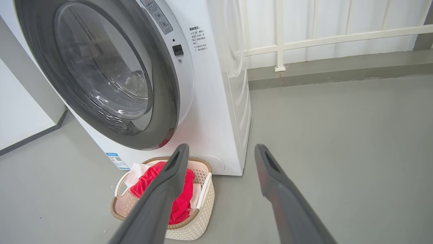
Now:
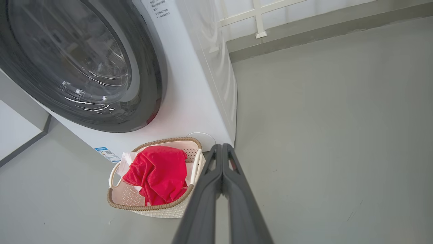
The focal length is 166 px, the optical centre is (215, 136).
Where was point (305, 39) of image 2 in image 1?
[322, 79]
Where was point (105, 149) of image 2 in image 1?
[115, 156]
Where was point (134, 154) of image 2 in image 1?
[145, 166]
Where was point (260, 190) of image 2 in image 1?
[264, 225]
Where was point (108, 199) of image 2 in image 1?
[112, 208]
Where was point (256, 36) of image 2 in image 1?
[275, 70]
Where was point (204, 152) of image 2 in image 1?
[213, 175]
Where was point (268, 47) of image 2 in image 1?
[285, 81]
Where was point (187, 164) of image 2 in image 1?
[194, 184]
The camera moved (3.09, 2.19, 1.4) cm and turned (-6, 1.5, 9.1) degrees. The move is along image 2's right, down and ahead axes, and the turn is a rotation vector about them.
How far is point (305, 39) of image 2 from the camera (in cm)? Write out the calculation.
Same point in image 1: (322, 79)
Lens distortion: small
Without the rotation = (322, 79) rotated by (6, -1.5, -9.1) degrees = (309, 43)
Shift in x = 309 - 305 = 4 px, too small to triangulate
Depth by eye ~ 103.1 cm
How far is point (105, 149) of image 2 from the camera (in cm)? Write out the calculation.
Same point in image 1: (115, 156)
Lens distortion: small
Without the rotation = (115, 156) rotated by (6, -1.5, -9.1) degrees = (113, 155)
Shift in x = 113 - 105 = 8 px, too small to triangulate
Depth by eye ~ 73.2 cm
